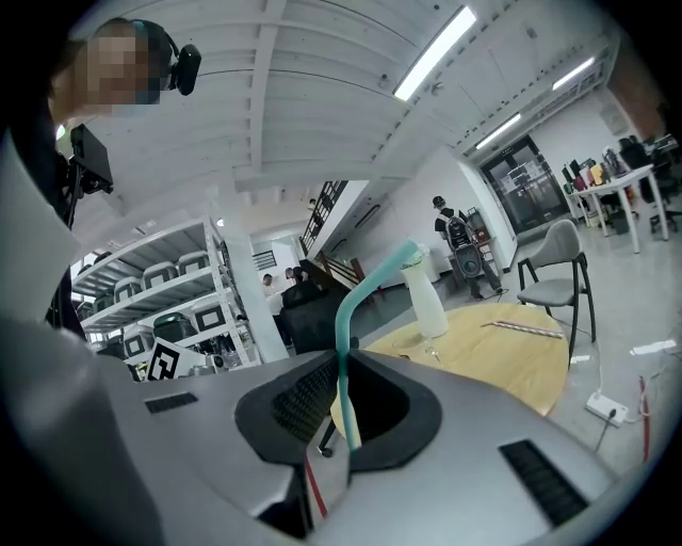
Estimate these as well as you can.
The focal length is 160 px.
How far does the surface at (436,360) lie from the point of view of this shot (centimeters)? No need to be exact. Spell it out.

twenty-six centimetres

Range to the surface at (252,265) (centimeters)? No need to be exact. Spell it out.

one hundred fifty-six centimetres

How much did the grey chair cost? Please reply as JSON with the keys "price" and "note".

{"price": null, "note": "The photo doesn't show what the chair cost, so I can't tell."}

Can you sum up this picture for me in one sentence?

A fisheye view from a gripper shows its jaws around a bent teal straw in a bright workshop-like room, with a round wooden table, a chair, shelves of bins and a few people around.

Depth-wise, the surface at (456,141) or the teal straw near (346,342): which comes first?

the teal straw near (346,342)

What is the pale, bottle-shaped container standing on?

It is standing on the round wooden table.

